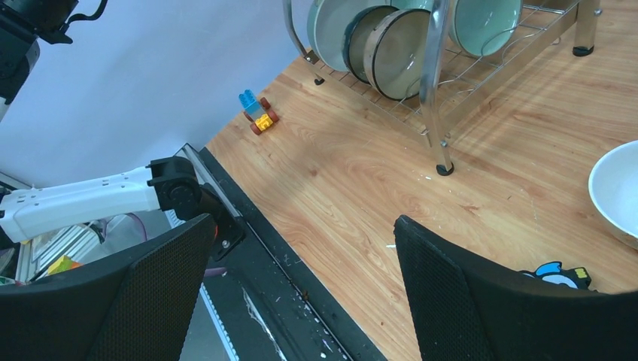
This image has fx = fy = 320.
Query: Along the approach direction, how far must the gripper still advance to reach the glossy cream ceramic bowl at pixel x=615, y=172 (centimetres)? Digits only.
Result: 12.7
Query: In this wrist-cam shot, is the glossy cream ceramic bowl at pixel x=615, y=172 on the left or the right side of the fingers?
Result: right
